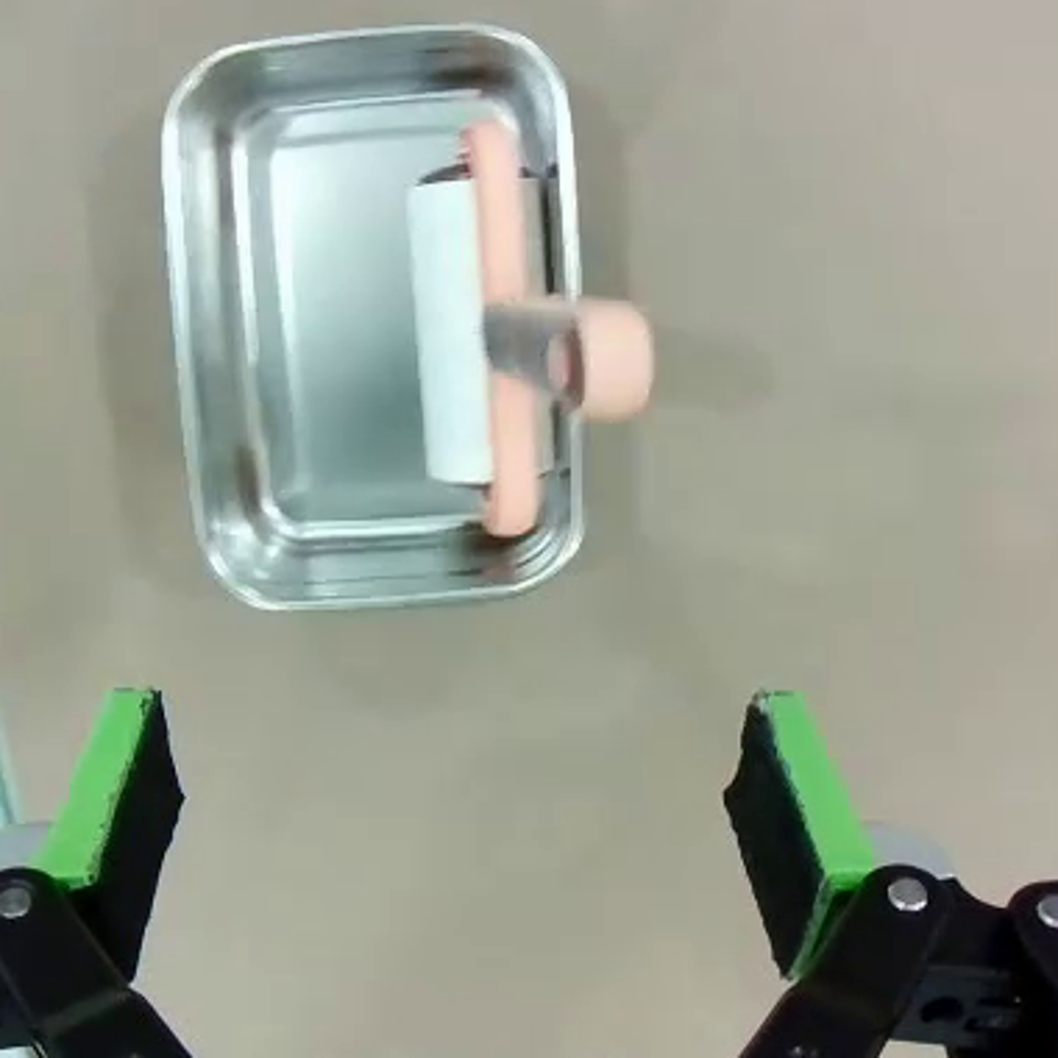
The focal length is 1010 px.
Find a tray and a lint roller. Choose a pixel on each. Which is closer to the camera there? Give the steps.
Tray: at (299, 140), depth ≈ 35.5 cm
Lint roller: at (485, 271), depth ≈ 31.1 cm
Depths: 31.1 < 35.5
Closer to the camera: lint roller
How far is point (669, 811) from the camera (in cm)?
41.1
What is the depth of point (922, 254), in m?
0.369
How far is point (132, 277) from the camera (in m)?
0.362
